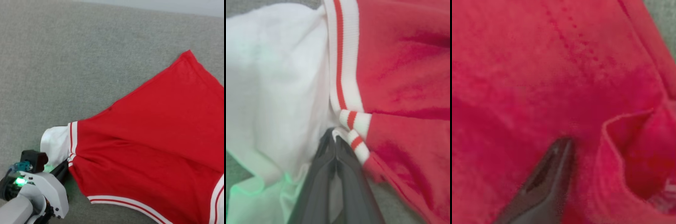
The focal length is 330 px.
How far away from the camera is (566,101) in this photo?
0.309 feet

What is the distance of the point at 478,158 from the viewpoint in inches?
4.20

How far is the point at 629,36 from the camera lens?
80mm

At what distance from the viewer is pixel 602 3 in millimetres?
81

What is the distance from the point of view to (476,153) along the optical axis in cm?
10.7

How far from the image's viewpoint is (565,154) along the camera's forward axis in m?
0.092

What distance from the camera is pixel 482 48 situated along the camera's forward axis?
97 mm

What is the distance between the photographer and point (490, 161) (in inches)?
4.17

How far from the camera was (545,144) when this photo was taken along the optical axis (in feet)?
0.328
